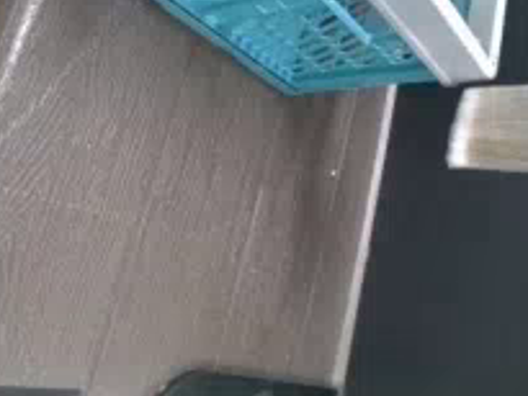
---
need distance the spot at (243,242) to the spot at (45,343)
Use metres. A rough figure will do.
0.14 m
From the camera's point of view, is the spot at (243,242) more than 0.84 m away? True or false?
false
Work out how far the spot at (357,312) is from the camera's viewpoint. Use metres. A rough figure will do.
0.48 m
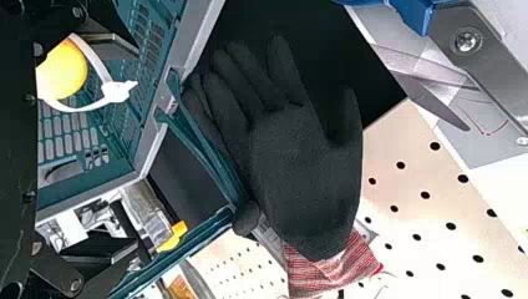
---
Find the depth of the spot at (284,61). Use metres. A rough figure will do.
0.22 m
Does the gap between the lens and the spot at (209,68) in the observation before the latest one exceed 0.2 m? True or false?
true
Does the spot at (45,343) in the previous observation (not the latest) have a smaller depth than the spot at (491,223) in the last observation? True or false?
false
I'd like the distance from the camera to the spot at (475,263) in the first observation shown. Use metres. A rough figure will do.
0.41 m
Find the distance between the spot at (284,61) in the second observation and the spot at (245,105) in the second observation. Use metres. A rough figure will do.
0.05 m
